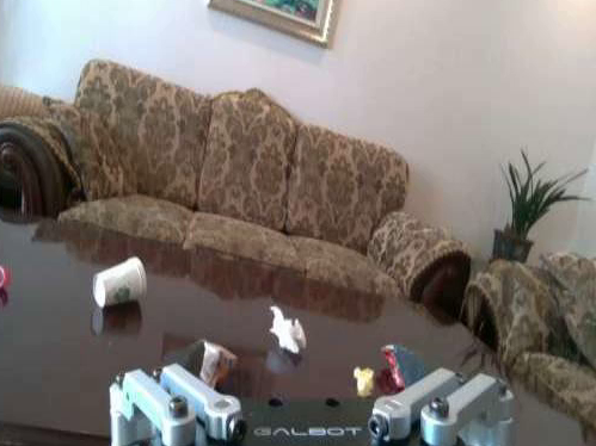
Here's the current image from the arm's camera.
Input: Find the depth of point [575, 345]. (Unit: feet)
Output: About 5.5 feet.
Input: At what distance from the camera does point [323, 117] appear (feet)?
Output: About 8.9 feet.
Input: Need the farther of point [288, 97] and point [534, 313] from the camera.
Output: Point [288, 97].
Input: Is it point [520, 110] or point [202, 160] that's closer to the camera?
Output: Point [202, 160].
Input: What is the distance between the camera and point [510, 36] (feet)?
Output: About 9.5 feet.
Input: how far away is point [510, 36] from point [534, 313]
(Unit: feet)
Output: About 6.0 feet.
